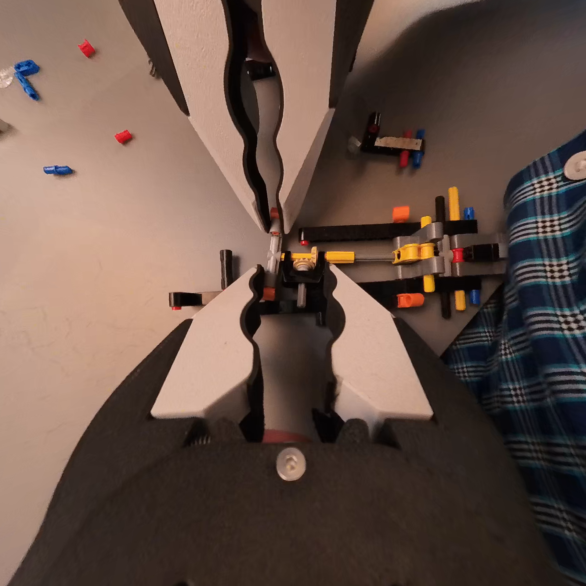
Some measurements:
1. Would point (x=182, y=345) be farther from the viewpoint than point (x=293, y=310)? Write 1 for yes and 0 for no.
0
2. How long would a straight line from point (x=434, y=377) to point (x=356, y=60) be? Write numbers in words.
Two hundred ten millimetres.
3. depth of point (x=356, y=60)
Write numbers in words.
One hundred seventy millimetres.
4. depth from camera for point (x=381, y=4)
Write numbers in words.
One hundred seventy-four millimetres.
5. Say which is nearer to the lens: point (x=528, y=459) or point (x=124, y=363).
Point (x=528, y=459).
